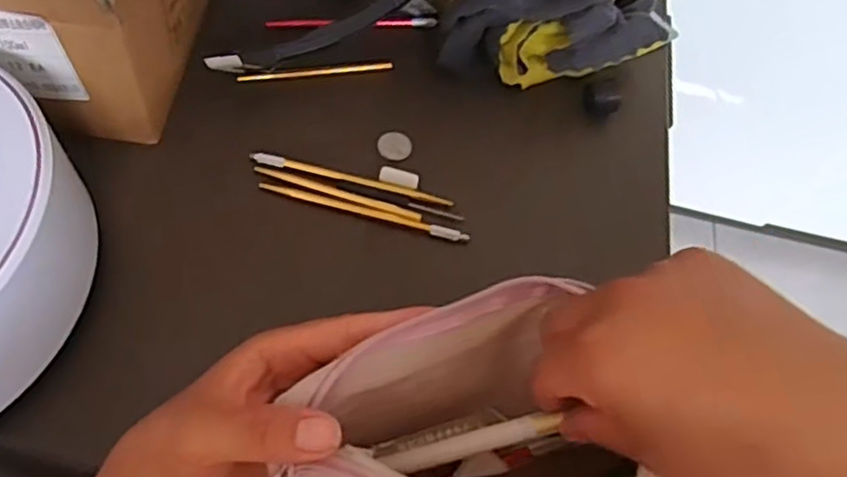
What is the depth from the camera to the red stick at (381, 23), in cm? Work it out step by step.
Edges: (264, 23), (436, 22)
Actual size parallel to the image plane ≈ 12.8 cm
Size in the image = sqrt((436 - 264)^2 + (23 - 22)^2) = 172 px
Focal length ≈ 680 px
Distance = focal length * actual size / size in the image = 680 * 12.8 / 172 = 50.6 cm
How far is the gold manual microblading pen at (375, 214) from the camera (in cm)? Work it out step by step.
Edges: (258, 185), (469, 239)
Actual size parallel to the image plane ≈ 13.3 cm
Size in the image = sqrt((469 - 258)^2 + (239 - 185)^2) = 218 px
Distance = focal length * actual size / size in the image = 680 * 13.3 / 218 = 41.5 cm
